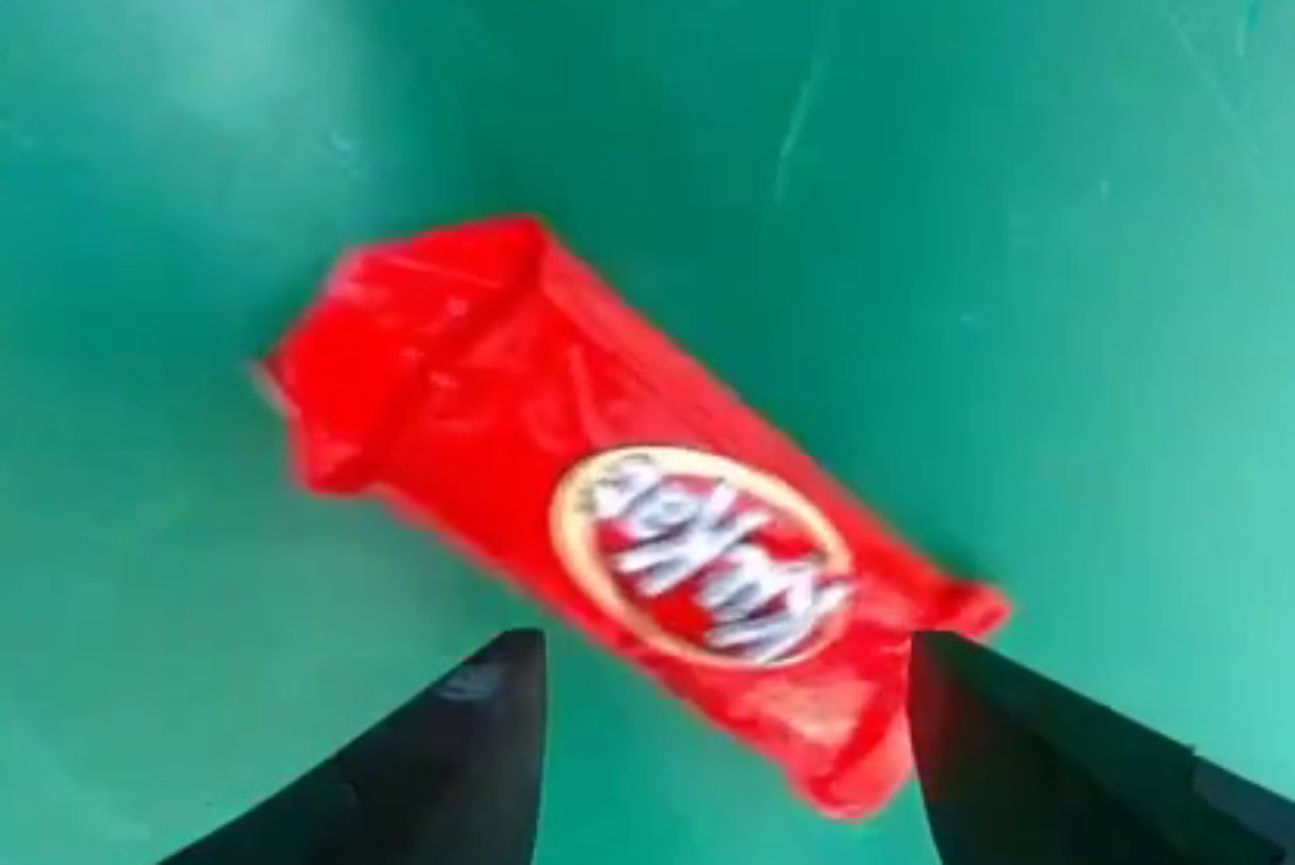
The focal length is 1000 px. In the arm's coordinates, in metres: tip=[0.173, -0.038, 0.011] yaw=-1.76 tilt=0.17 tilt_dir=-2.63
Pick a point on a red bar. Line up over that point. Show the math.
Red bar: pixel (635, 513)
Going straight down, the gripper lands at: (727, 594)
Offset right in the image ≈ -0.010 m
Offset up in the image ≈ 0.012 m
Image right, in the arm's axes = (cos(yaw), sin(yaw)) = (cos(-1.76), sin(-1.76)) = (-0.188, -0.982)
Image up, in the arm's axes = (-sin(yaw), cos(yaw)) = (0.982, -0.188)
Move = offset right · image right + offset up · image up = -0.010 · (-0.188, -0.982) + 0.012 · (0.982, -0.188) = (0.014, 0.008) m
Goal = tip + move = (0.173, -0.038) + (0.014, 0.008) = (0.187, -0.030) m
Length of the move = √(0.014² + 0.008²) = 0.016 m
Lined up already (within 0.02 m)? 0.016 < 0.02, so yes
